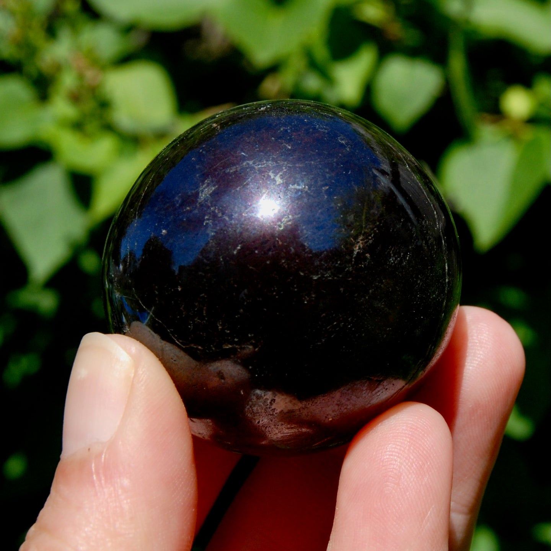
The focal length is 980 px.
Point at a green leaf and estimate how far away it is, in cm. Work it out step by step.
Location: (479, 185)
Opposite edges: (478, 141), (481, 250)
Size in the image = sqrt((481 - 478)**2 + (250 - 141)**2) = 109 px
Actual size ~ 3.5 cm
Distance from the camera = focal length * actual size / size in the image = 980 * 3.5 / 109 = 31.5 cm
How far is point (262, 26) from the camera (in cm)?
31.4
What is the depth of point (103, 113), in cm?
32.5
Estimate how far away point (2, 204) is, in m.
0.324
